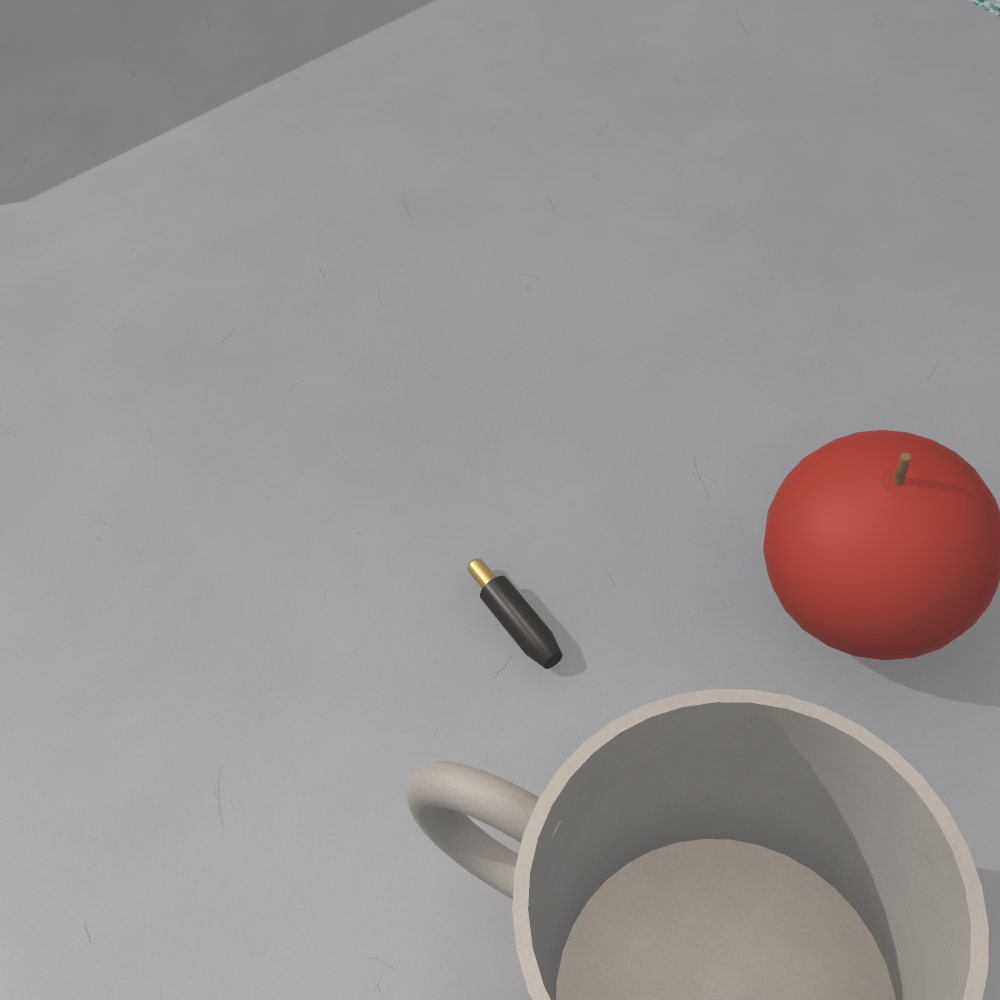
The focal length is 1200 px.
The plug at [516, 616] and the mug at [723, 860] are 88 millimetres apart.
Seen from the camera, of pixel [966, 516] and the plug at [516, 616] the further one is the plug at [516, 616].
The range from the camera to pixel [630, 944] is 294 millimetres.
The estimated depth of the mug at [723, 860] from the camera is 304 millimetres.
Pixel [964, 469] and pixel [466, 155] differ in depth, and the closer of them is pixel [964, 469].
